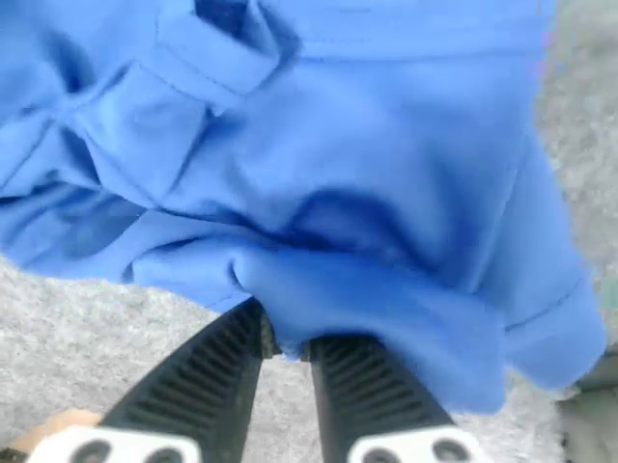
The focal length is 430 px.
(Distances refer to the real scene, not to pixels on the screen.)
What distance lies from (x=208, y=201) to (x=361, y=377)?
0.246 feet

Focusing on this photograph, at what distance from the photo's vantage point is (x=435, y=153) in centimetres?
12.3

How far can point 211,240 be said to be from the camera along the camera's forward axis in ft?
0.460

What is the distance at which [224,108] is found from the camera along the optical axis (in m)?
0.129

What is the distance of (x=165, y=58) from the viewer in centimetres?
12.2

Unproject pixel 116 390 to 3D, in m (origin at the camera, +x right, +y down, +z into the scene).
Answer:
(-0.098, 0.077, 0.211)

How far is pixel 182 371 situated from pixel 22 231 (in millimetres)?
93

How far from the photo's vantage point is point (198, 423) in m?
0.081

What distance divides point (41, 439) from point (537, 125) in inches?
11.04

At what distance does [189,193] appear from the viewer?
13.8 centimetres

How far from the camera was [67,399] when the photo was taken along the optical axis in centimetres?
21.7

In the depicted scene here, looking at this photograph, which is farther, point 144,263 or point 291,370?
point 291,370

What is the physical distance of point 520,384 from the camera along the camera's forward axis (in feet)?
0.634

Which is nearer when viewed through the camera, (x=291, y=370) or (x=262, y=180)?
(x=262, y=180)

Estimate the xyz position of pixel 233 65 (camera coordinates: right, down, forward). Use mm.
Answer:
(-23, -46, 120)

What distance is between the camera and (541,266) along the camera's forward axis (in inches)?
5.10

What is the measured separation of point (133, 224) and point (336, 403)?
91 millimetres

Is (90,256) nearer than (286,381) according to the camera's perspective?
Yes

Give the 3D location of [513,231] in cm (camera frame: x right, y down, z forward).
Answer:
(5.7, 0.0, 12.7)

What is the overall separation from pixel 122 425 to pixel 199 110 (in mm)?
87
